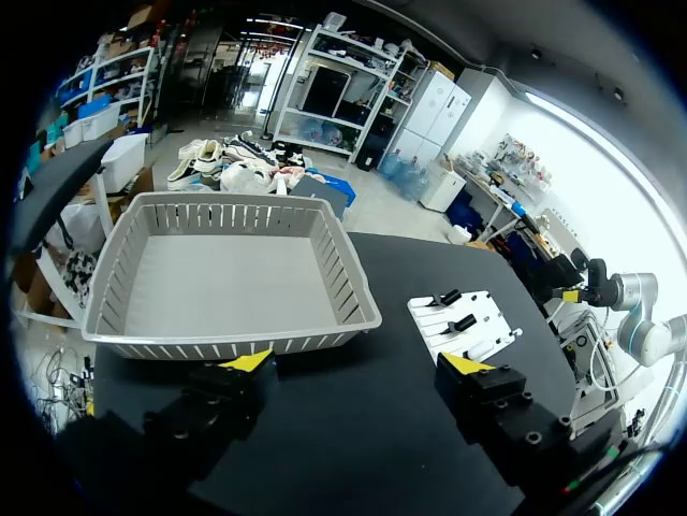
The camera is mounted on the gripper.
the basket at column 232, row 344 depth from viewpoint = 17.2 centimetres.
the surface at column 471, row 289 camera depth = 53.3 centimetres.
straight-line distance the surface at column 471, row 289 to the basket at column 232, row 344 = 54.1 centimetres.
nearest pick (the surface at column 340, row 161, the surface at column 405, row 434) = The surface at column 405, row 434.
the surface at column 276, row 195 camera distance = 33.6 centimetres.
